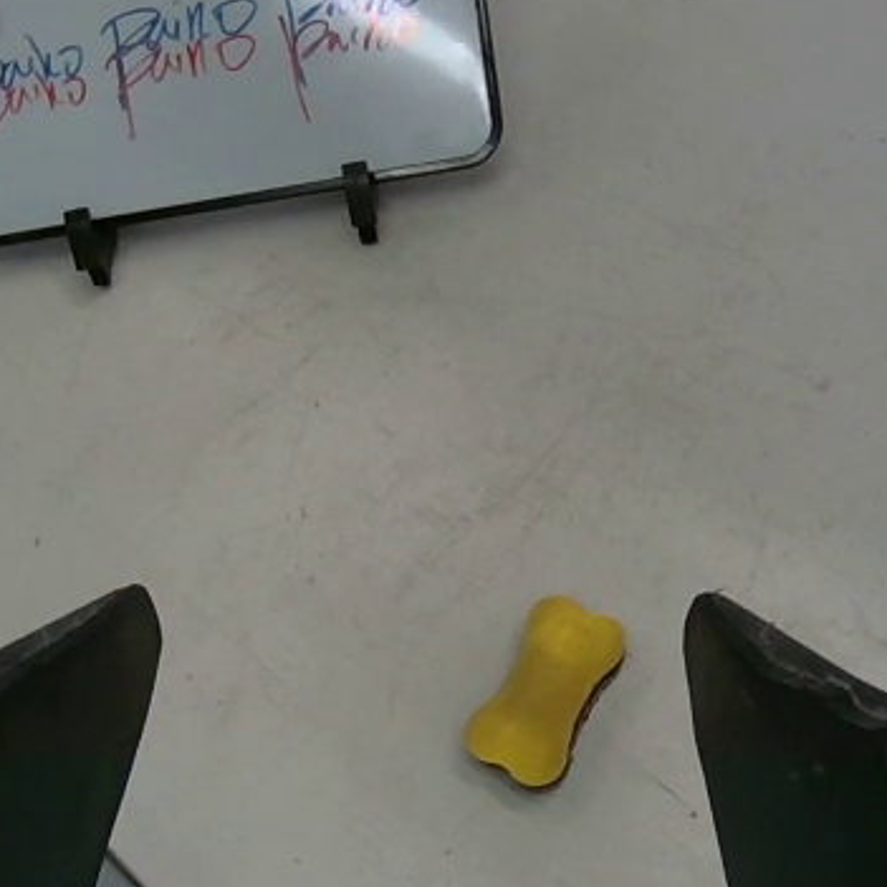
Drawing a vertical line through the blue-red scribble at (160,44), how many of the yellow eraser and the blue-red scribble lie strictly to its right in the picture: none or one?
one

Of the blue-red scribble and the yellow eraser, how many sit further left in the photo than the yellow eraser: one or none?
one

